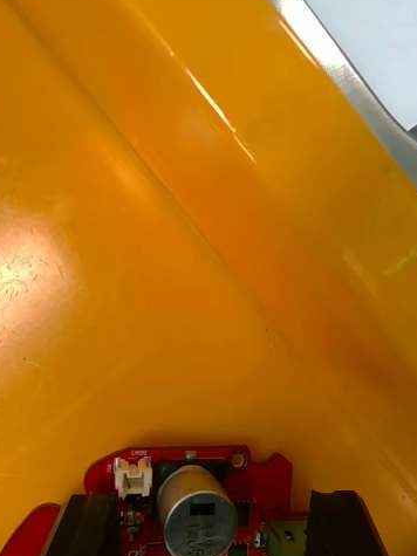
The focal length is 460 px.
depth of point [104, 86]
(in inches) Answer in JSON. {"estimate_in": 4.0}
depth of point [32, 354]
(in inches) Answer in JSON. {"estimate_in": 4.7}
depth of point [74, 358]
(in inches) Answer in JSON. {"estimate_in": 4.7}
